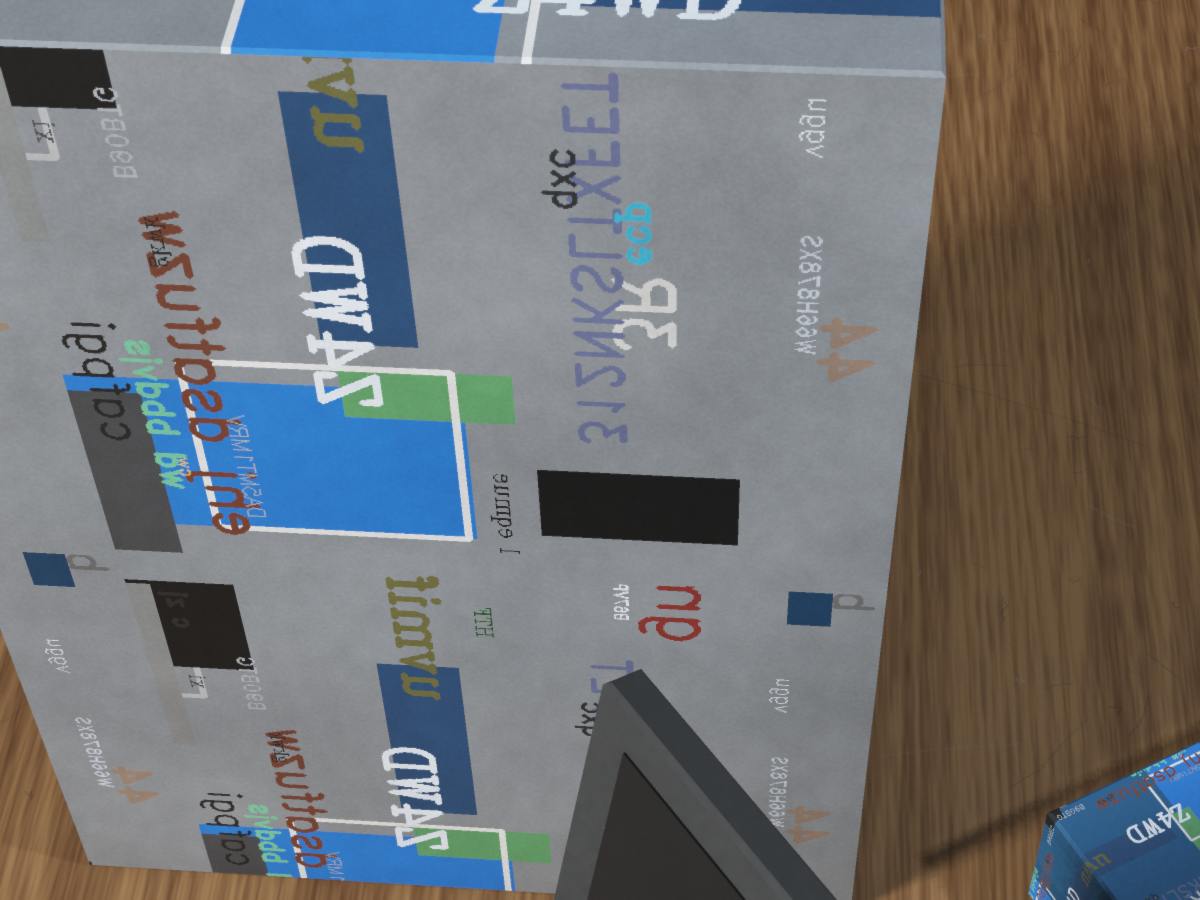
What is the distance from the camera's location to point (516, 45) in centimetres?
36.9

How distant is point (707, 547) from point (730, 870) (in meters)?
0.109

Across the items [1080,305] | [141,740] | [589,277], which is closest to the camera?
[589,277]

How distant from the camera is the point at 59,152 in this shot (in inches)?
15.38

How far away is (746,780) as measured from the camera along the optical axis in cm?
52.2

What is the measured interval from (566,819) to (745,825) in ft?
0.619

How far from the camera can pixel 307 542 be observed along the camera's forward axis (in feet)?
1.535

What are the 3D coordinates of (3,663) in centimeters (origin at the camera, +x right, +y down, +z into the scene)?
(-16.6, 5.9, 62.2)

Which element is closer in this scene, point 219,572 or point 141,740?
point 219,572

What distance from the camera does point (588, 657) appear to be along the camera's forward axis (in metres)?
0.490

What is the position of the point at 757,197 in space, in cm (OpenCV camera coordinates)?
(2.7, -4.3, 38.5)

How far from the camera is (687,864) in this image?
370 mm

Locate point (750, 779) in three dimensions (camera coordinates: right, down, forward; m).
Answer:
(0.035, 0.077, 0.521)

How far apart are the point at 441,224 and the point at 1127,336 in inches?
13.93

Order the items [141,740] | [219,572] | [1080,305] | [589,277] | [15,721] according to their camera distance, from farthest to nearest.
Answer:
[1080,305], [15,721], [141,740], [219,572], [589,277]

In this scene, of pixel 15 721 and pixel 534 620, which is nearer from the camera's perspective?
pixel 534 620

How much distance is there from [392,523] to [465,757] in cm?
8.6

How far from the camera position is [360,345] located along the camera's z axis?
1.382 feet

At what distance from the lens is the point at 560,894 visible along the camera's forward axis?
1.357ft

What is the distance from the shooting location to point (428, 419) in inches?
17.14

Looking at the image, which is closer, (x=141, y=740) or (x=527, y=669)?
(x=527, y=669)

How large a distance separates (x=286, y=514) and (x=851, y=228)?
0.141 meters

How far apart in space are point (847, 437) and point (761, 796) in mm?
129
